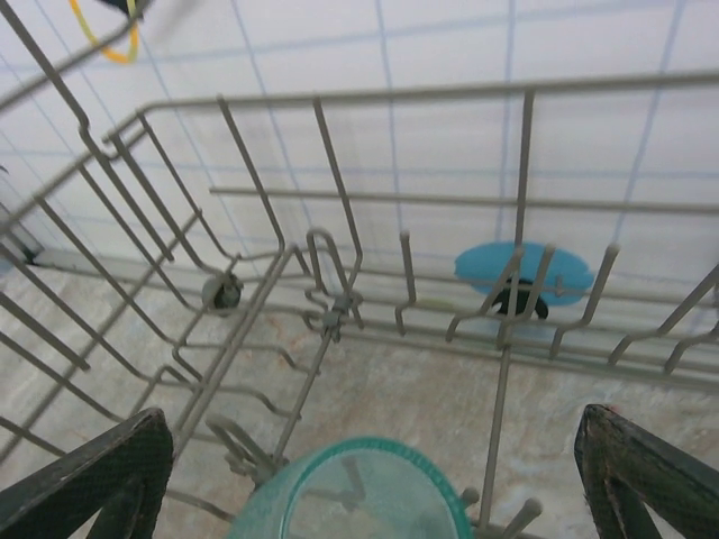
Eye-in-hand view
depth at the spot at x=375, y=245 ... 0.328 m
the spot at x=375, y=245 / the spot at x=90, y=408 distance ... 0.247 m
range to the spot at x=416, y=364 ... 0.299 m
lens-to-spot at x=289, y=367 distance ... 0.318 m
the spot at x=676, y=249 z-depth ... 0.246 m
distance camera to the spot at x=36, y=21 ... 0.286 m
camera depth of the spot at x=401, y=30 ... 0.214 m
